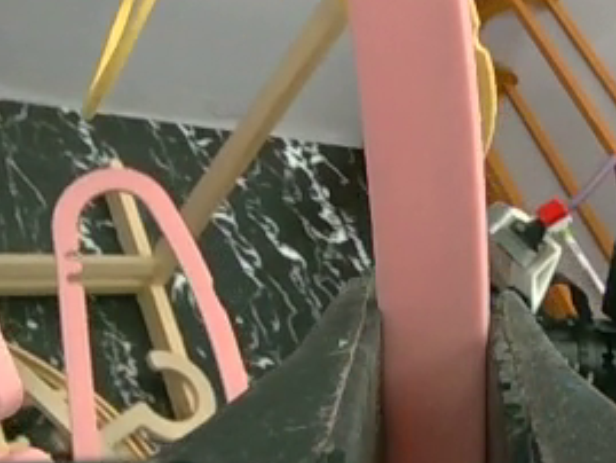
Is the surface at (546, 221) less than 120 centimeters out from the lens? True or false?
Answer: True.
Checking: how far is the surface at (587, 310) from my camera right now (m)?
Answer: 0.604 meters.
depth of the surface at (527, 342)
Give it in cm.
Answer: 11.1 centimeters.
